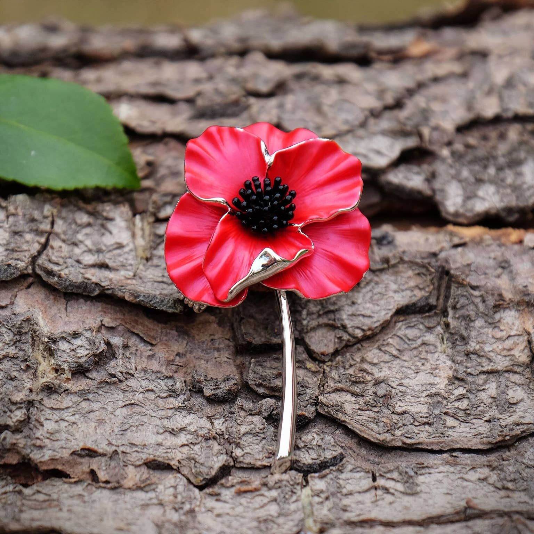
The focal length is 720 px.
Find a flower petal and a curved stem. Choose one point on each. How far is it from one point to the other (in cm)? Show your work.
Flower petal: at (193, 248), depth: about 12.1 cm
Curved stem: at (286, 388), depth: about 11.8 cm
Gap across the image: about 2.8 cm
Depth gap = 12.1 - 11.8 = 0.3 cm
Total distance = sqrt(gap across the image^2 + depth gap^2) = sqrt(2.8^2 + 0.3^2) = 2.8 cm
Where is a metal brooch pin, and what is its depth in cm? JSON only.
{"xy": [269, 229], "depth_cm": 12.0}
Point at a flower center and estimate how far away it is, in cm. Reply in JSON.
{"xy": [264, 205], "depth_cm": 12.0}
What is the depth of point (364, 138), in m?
0.146
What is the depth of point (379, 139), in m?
0.146
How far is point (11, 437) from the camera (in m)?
0.116
